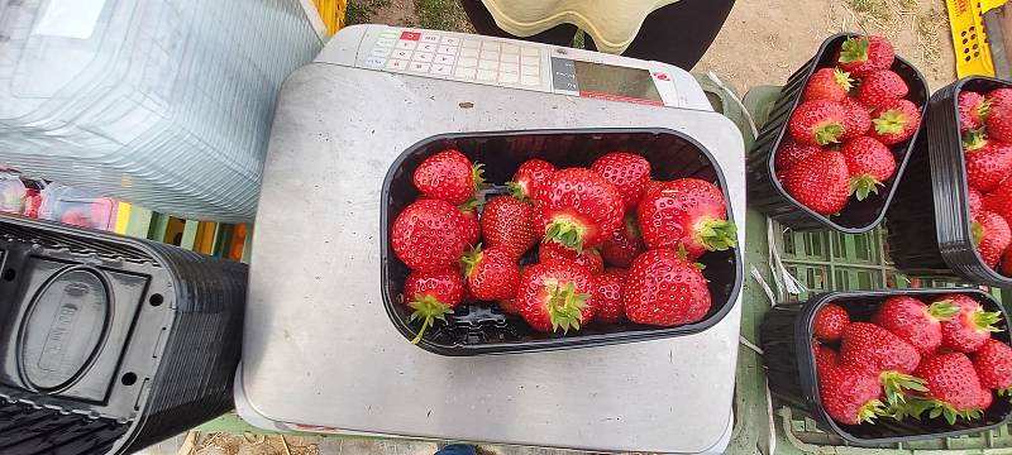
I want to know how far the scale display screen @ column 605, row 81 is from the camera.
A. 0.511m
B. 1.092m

A. 0.511m

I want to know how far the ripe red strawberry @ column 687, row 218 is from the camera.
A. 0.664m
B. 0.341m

B. 0.341m

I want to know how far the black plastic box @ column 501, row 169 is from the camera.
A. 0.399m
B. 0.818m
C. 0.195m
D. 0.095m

A. 0.399m

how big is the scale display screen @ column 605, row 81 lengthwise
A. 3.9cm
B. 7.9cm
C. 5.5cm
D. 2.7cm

B. 7.9cm

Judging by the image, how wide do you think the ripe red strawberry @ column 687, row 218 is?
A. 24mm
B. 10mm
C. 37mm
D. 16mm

C. 37mm

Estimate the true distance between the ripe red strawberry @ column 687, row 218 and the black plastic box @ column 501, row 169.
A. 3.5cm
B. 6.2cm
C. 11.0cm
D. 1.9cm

C. 11.0cm

